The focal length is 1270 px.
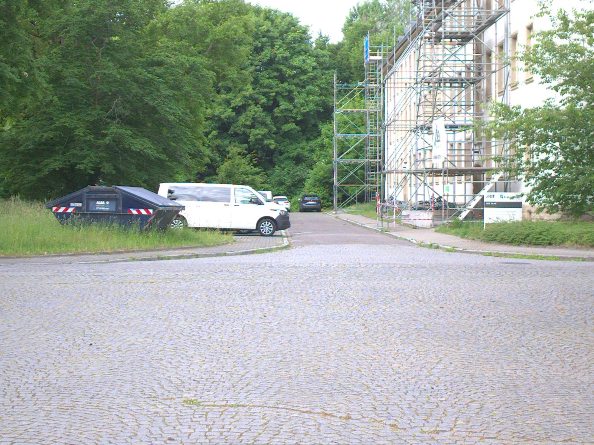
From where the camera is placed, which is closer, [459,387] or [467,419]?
[467,419]

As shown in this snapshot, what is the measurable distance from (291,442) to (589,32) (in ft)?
102

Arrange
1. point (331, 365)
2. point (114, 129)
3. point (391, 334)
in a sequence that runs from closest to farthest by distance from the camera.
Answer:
point (331, 365), point (391, 334), point (114, 129)

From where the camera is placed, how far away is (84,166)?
66.8 metres

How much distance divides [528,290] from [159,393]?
1117 centimetres

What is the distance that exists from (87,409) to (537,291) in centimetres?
1208

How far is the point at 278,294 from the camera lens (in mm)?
18724

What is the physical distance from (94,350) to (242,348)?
143cm

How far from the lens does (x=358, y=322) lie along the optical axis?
14896mm

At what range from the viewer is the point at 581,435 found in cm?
820

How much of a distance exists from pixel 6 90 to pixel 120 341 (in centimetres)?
3778

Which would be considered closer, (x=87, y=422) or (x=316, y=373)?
(x=87, y=422)

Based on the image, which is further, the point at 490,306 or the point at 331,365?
the point at 490,306

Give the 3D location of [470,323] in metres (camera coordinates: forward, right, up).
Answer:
(14.98, 2.03, -1.18)

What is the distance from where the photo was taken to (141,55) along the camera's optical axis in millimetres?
70060

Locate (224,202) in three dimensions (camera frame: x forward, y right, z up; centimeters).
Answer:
(4820, -276, 74)

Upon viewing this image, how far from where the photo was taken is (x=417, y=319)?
15377 mm

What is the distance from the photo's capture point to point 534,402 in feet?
30.9

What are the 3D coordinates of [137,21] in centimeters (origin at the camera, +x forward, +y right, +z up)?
(6428, -806, 1012)

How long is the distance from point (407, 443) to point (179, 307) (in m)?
9.20

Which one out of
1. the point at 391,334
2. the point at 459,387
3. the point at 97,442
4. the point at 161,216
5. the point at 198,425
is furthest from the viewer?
the point at 161,216

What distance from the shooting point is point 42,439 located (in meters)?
7.75

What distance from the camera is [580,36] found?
38.3 metres
